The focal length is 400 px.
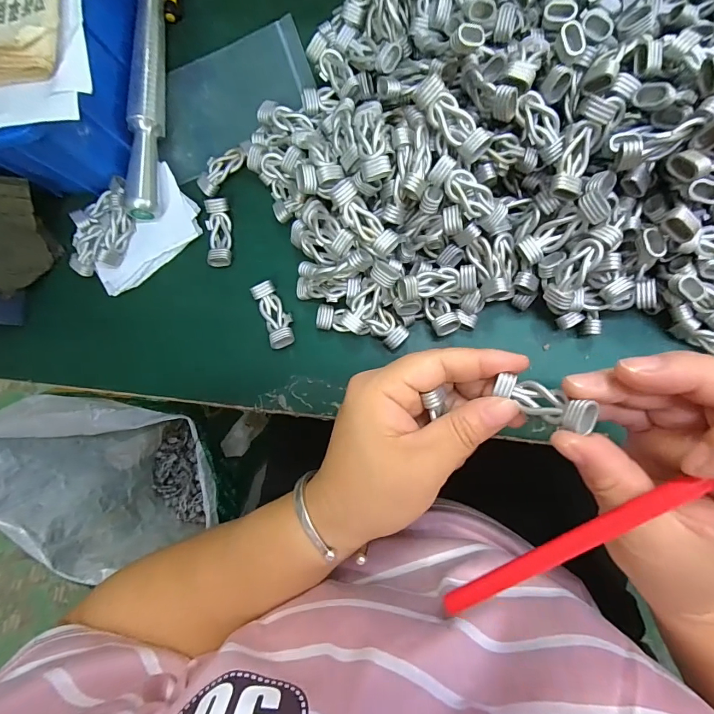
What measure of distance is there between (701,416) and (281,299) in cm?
22.3

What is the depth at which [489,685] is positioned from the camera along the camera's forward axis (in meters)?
0.192

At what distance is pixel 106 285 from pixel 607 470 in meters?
0.311

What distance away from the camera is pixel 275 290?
26.3 cm

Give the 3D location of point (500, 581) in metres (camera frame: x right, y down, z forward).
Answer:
(0.063, 0.099, 0.176)

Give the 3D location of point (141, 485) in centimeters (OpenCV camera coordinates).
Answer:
(-35.7, 21.4, 66.2)

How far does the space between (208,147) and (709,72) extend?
28.8 cm

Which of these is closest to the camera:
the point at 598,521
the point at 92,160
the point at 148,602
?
the point at 598,521

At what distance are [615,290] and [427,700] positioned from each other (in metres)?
0.216

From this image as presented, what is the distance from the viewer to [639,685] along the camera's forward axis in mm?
176

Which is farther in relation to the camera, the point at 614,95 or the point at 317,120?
the point at 317,120

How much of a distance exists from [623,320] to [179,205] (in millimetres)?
292

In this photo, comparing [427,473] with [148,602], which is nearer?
[427,473]

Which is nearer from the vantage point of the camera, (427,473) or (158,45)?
(427,473)

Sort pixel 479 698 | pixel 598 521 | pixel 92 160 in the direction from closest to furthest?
pixel 598 521
pixel 479 698
pixel 92 160

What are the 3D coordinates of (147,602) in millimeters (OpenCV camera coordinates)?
(-119, 140, 227)

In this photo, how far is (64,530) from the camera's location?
0.496 metres

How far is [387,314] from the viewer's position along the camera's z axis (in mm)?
243

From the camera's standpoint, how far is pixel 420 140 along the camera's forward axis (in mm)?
201

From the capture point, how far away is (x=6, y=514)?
467 mm

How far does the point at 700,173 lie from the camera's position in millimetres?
179

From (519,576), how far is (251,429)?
53.3 centimetres

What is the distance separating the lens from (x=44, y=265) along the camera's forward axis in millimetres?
283
